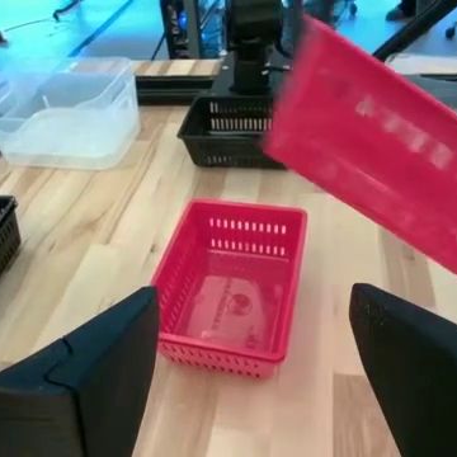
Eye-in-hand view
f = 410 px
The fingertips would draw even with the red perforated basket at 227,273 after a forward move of 0.27 m.
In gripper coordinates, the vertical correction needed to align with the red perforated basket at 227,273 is 0.12 m down.
